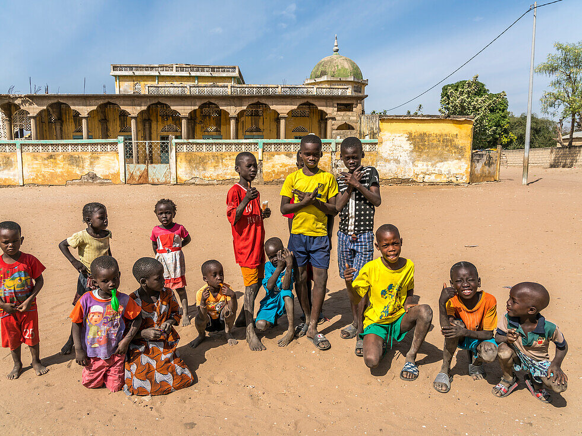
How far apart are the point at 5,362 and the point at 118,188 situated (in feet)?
40.6

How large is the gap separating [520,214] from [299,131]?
19766 mm

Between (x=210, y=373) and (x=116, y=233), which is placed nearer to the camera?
(x=210, y=373)

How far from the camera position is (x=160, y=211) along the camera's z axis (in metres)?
3.90

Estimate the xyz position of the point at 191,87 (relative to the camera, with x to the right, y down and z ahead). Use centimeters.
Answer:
(-621, -819, 2355)

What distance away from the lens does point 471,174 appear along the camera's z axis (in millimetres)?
16565

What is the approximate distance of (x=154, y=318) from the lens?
295 cm

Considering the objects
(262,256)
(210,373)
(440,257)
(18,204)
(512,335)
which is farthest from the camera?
(18,204)

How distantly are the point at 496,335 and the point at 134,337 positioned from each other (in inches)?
106

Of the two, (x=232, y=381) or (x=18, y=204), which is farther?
(x=18, y=204)

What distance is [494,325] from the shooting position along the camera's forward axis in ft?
9.47

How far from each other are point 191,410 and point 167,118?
87.1ft

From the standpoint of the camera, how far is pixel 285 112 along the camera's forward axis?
24.4 m

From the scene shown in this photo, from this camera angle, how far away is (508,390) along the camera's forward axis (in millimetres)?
2760

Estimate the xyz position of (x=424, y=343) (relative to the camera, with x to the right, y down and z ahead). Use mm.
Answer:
(1261, 1191, 3620)

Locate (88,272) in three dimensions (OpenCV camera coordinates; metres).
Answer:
(-1.83, 0.50, 3.40)

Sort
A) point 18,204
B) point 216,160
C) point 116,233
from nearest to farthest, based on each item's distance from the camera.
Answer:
point 116,233 → point 18,204 → point 216,160

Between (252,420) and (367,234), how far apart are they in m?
1.97

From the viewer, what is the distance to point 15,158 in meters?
15.2

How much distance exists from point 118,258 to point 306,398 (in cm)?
479

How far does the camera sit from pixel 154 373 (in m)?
2.81

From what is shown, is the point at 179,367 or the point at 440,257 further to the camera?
the point at 440,257

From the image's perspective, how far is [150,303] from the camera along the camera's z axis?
9.69 feet
